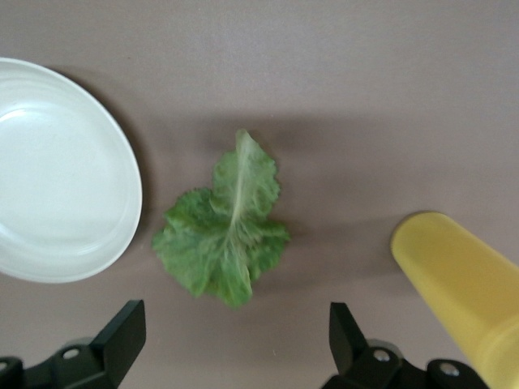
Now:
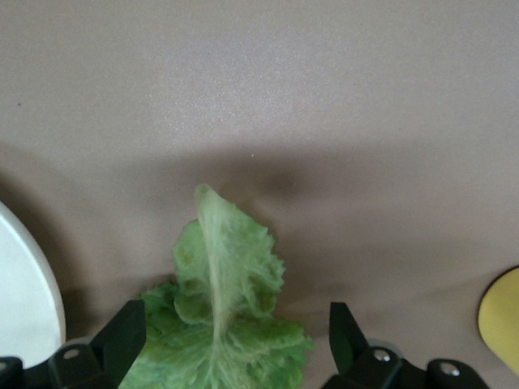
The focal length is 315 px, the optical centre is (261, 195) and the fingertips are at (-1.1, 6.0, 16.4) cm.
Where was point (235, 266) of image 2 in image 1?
[252, 181]
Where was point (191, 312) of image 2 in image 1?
[219, 206]
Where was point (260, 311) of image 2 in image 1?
[261, 212]
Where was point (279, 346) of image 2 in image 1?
[269, 234]
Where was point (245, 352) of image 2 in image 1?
[248, 235]
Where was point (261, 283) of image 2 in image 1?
[264, 195]
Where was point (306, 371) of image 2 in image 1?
[282, 258]
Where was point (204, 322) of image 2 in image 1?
[226, 214]
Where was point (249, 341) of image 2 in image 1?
[252, 228]
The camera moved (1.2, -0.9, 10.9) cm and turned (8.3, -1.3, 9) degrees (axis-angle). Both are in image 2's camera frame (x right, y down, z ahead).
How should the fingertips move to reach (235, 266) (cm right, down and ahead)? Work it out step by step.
In image 1: (252, 181)
Lens distortion: small
Without the rotation = (252, 181) rotated by (-8.3, 1.3, -9) degrees = (261, 228)
Shift in y = 228 - 266 = -38 px
Pixels from centre = 228 - 195 = 33 px
Depth = (focal length × move down - pixels from centre × move ahead) / shift = (315 × (-0.9) - 33 × 10.9) / (-38) = (-283.5 - 359.7) / (-38) = -643.2 / (-38) = 16.9 cm
Right of the camera = (x - centre x) × depth / focal length = (235 - 261) × 16.9 / 315 = -1.4 cm
Down from the camera = (y - centre y) × depth / focal length = (266 - 195) × 16.9 / 315 = 3.8 cm
From the fingertips = (right, down, depth) - fingertips = (-1.4, 3.8, 16.9) - (-1.1, 6.0, 16.4) = (-0.3, -2.2, 0.5) cm
Between the fingers? no
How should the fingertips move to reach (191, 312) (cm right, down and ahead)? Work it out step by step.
In image 1: (219, 206)
Lens distortion: small
Without the rotation = (219, 206) rotated by (-8.3, 1.3, -9) degrees = (231, 258)
Shift in y = 258 - 312 = -54 px
Pixels from centre = 258 - 195 = 63 px
Depth = (focal length × move down - pixels from centre × move ahead) / shift = (315 × (-0.9) - 63 × 10.9) / (-54) = (-283.5 - 686.7) / (-54) = -970.2 / (-54) = 18.0 cm
Right of the camera = (x - centre x) × depth / focal length = (191 - 261) × 18.0 / 315 = -4.0 cm
Down from the camera = (y - centre y) × depth / focal length = (312 - 195) × 18.0 / 315 = 6.7 cm
From the fingertips = (right, down, depth) - fingertips = (-4.0, 6.7, 18.0) - (-1.1, 6.0, 16.4) = (-2.9, 0.7, 1.6) cm
Between the fingers? no
